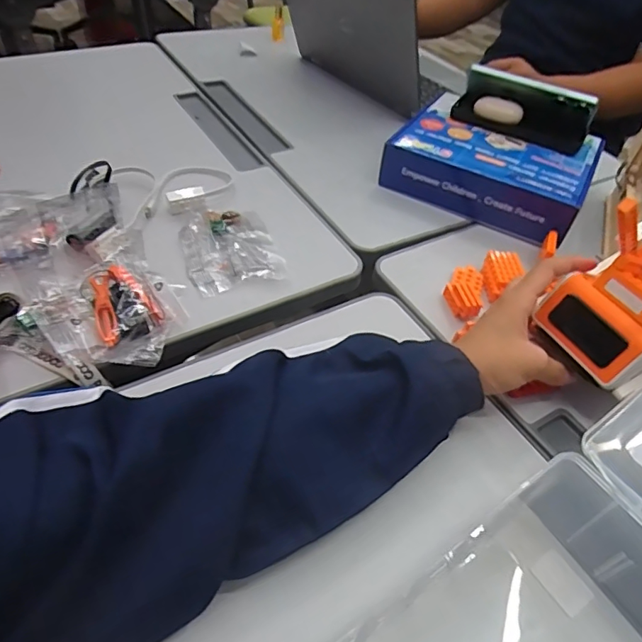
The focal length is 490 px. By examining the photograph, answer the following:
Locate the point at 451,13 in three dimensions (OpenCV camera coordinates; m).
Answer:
(0.286, -0.676, 1.082)

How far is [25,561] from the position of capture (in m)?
0.225

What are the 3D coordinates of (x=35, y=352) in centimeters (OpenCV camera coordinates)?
(-22.8, 2.5, 39.4)

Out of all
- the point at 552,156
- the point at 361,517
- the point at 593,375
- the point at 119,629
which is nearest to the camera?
the point at 119,629

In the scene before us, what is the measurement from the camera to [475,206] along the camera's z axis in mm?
572

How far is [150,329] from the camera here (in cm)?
41.4

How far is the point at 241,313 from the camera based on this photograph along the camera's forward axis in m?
0.445

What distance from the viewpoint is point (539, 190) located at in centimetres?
53.3

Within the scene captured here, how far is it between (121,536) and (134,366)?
17.0cm

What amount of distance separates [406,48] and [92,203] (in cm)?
58.8

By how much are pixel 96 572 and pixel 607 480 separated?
28.9 cm

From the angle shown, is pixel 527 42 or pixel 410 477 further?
pixel 527 42

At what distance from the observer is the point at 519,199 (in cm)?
54.5

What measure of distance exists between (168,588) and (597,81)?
98.3cm

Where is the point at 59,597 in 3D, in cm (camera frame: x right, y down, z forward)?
(-12.3, 13.0, 23.3)

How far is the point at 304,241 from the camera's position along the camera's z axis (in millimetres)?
521

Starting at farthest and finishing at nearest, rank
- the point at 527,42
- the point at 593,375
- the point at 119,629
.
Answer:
the point at 527,42, the point at 593,375, the point at 119,629

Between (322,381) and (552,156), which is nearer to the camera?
(322,381)

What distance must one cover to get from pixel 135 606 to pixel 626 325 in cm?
36.9

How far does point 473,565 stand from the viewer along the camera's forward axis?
320 mm

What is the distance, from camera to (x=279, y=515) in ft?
0.960

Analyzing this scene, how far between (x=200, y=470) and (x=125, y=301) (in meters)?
0.197

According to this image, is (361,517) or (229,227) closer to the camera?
(361,517)
